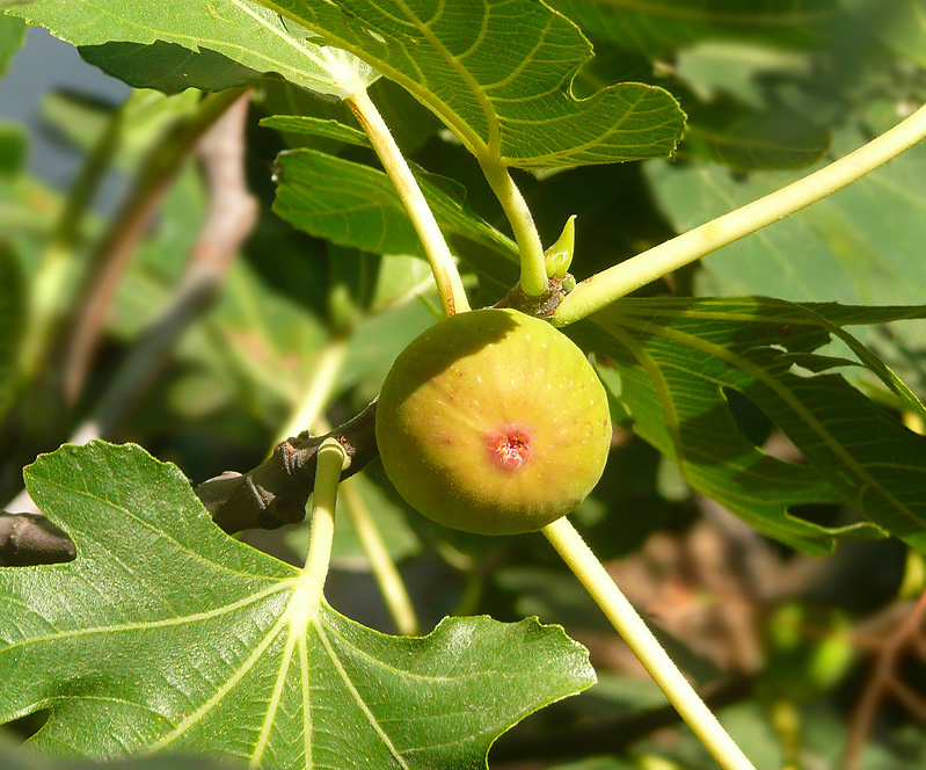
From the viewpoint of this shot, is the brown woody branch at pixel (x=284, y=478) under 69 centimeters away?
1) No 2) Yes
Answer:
2
